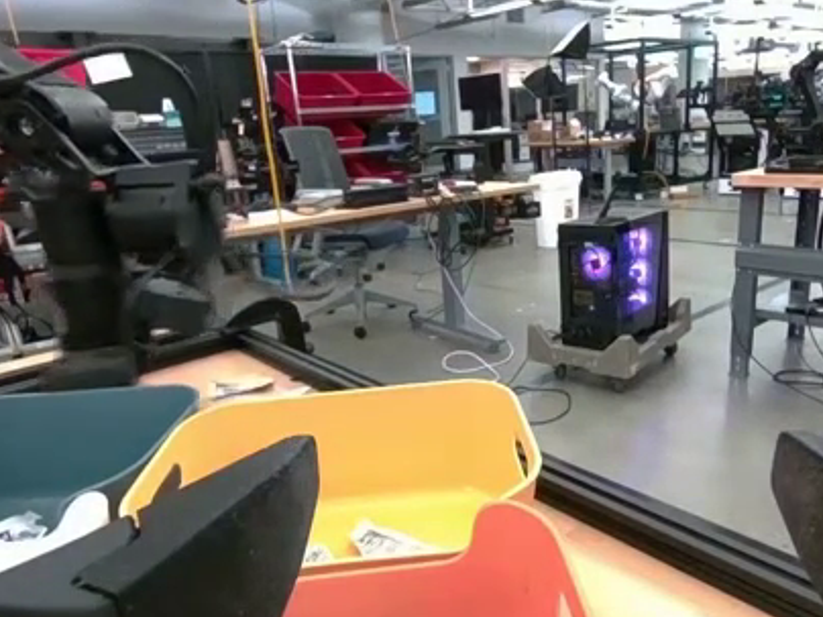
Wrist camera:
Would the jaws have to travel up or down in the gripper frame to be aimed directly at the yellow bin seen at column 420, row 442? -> down
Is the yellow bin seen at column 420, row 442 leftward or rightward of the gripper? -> left
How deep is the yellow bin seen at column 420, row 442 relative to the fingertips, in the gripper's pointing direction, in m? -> 0.294
